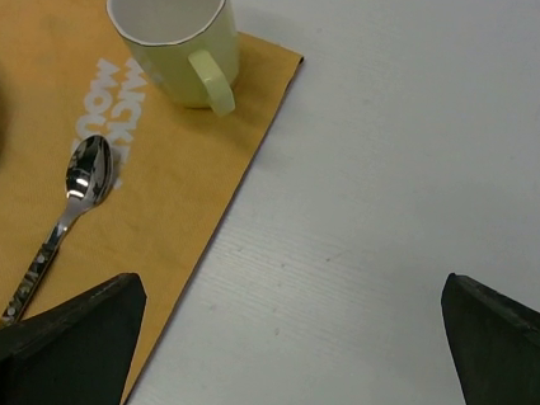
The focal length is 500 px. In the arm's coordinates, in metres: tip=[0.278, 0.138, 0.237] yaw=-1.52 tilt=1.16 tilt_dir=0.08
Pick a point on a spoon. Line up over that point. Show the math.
Spoon: at (65, 221)
Going straight down, the gripper lands at: (313, 336)
Offset right in the picture ≈ -0.202 m
Offset up in the picture ≈ 0.092 m
Picture right, in the arm's axes = (cos(yaw), sin(yaw)) = (cos(-1.52), sin(-1.52)) = (0.051, -0.999)
Picture up, in the arm's axes = (-sin(yaw), cos(yaw)) = (0.999, 0.051)
Move = offset right × picture right + offset up × picture up = -0.202 × (0.051, -0.999) + 0.092 × (0.999, 0.051) = (0.082, 0.206) m
New position = tip + move = (0.278, 0.138) + (0.082, 0.206) = (0.360, 0.344) m
Distance to move = √(0.082² + 0.206²) = 0.222 m
Lined up to begin with (within 0.02 m)? 0.222 ≥ 0.02, so no
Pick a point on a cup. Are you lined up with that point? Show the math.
Cup: at (173, 24)
Going straight down, the gripper lands at: (313, 336)
Offset right in the picture ≈ -0.093 m
Offset up in the picture ≈ 0.209 m
Picture right, in the arm's axes = (cos(yaw), sin(yaw)) = (cos(-1.52), sin(-1.52)) = (0.051, -0.999)
Picture up, in the arm's axes = (-sin(yaw), cos(yaw)) = (0.999, 0.051)
Move = offset right × picture right + offset up × picture up = -0.093 × (0.051, -0.999) + 0.209 × (0.999, 0.051) = (0.204, 0.104) m
New position = tip + move = (0.278, 0.138) + (0.204, 0.104) = (0.482, 0.242) m
Distance to move = √(0.204² + 0.104²) = 0.229 m
Lined up (within 0.02 m)? 0.229 ≥ 0.02, so no
